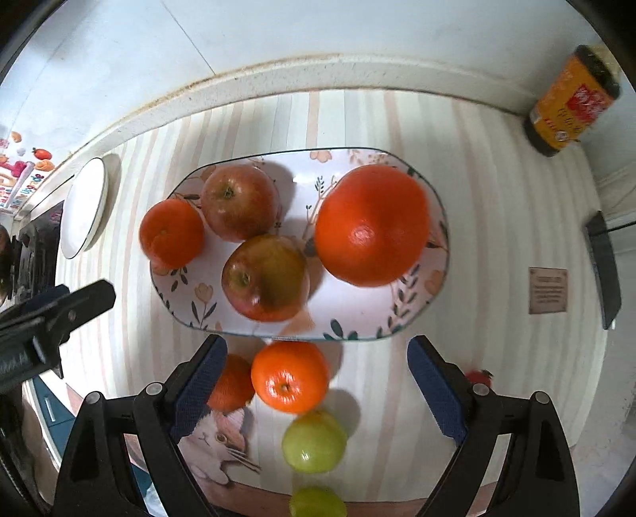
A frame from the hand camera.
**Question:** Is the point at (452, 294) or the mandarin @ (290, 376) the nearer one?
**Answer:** mandarin @ (290, 376)

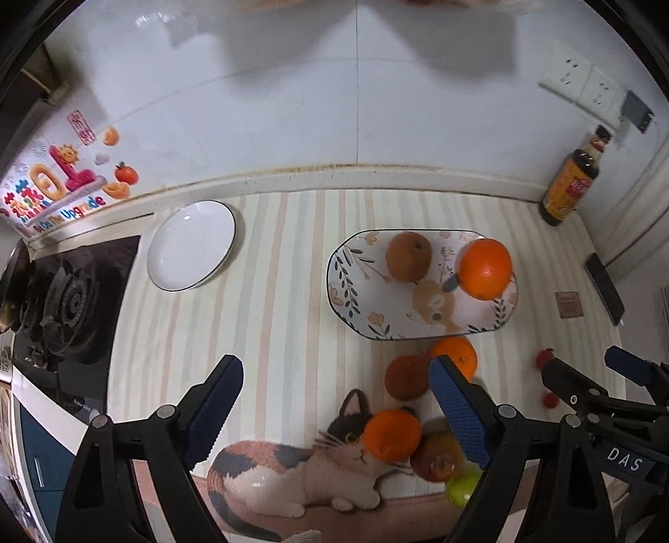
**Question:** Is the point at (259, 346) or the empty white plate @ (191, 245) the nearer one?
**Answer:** point at (259, 346)

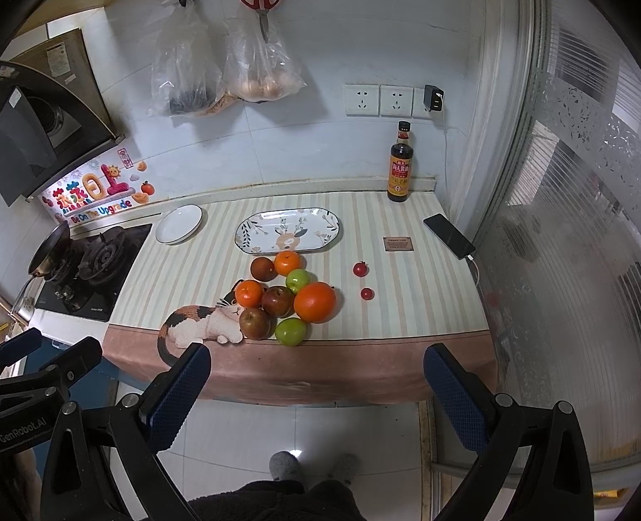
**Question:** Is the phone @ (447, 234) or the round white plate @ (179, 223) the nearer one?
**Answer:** phone

